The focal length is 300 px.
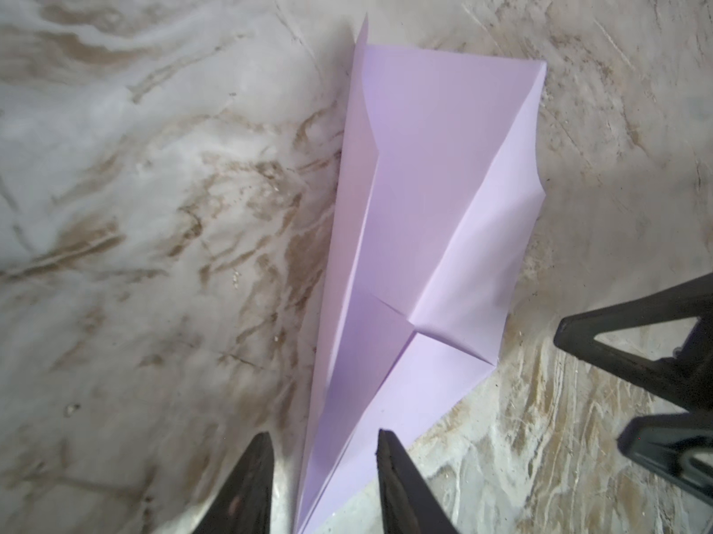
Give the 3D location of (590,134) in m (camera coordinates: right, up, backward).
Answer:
(0.180, 0.096, -0.260)

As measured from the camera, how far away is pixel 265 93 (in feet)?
0.423

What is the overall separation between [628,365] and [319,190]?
166 millimetres

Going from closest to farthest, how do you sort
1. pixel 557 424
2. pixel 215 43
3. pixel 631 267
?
1. pixel 215 43
2. pixel 557 424
3. pixel 631 267

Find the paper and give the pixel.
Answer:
(438,186)

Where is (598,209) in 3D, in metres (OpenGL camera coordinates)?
(0.184, 0.040, -0.254)

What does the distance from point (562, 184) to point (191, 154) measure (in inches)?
9.54

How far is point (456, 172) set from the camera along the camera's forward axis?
115 mm

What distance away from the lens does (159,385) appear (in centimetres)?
9.7

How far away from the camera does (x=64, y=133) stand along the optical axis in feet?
0.302

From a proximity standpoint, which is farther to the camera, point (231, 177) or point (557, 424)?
point (557, 424)

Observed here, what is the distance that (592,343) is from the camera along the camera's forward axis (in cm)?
15.3

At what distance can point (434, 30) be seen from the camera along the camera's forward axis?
184 millimetres

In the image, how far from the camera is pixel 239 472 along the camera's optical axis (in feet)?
0.237

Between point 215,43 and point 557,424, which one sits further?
point 557,424

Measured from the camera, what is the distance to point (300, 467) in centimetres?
11.8

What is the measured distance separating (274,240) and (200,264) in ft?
0.100

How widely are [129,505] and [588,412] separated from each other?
0.271m
